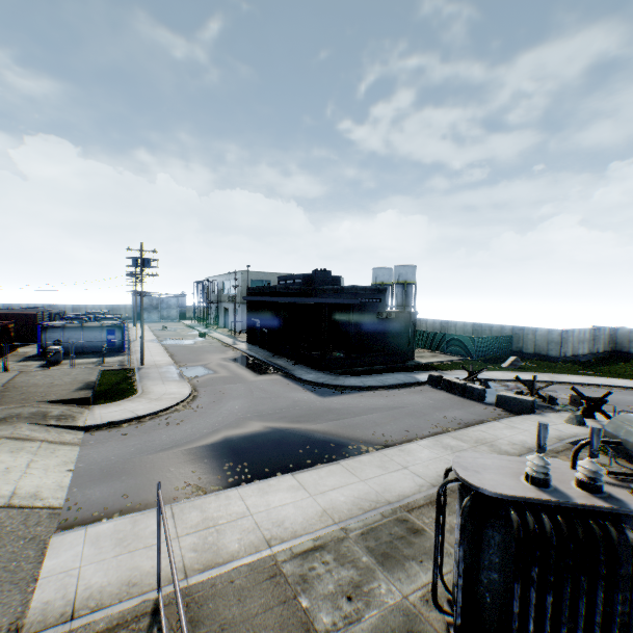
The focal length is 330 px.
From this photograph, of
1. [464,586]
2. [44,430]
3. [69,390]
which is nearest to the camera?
[464,586]

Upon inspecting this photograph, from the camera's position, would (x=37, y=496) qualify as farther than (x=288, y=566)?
Yes

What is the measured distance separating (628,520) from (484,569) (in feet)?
7.18

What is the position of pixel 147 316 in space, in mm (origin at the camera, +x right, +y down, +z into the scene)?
(-39407, 136, 76633)

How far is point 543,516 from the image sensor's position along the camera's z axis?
4.82 m

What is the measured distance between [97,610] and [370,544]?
5.67m

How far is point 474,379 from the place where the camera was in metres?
25.9

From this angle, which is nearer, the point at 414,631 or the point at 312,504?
the point at 414,631

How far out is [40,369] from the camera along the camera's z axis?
80.9 feet

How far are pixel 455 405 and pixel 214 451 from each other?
547 inches

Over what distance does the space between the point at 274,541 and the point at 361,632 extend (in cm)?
277

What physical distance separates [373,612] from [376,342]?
2548cm

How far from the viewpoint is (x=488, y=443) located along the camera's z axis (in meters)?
14.0

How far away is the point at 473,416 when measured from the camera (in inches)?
704

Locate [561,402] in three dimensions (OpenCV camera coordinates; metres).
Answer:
(15.25, 5.40, 20.91)

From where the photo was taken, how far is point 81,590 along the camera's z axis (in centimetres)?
638

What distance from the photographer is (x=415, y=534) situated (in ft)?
27.3

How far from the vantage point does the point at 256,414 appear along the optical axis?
17118 millimetres

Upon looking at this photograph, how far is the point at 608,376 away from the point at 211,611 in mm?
34992

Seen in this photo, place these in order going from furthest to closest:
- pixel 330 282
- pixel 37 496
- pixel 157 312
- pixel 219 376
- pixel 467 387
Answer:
pixel 157 312 > pixel 330 282 > pixel 219 376 > pixel 467 387 > pixel 37 496

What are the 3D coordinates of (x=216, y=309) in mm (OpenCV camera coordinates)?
(-20425, -1366, 67667)

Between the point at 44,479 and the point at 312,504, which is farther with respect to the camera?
the point at 44,479

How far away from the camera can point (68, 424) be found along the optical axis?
46.4ft
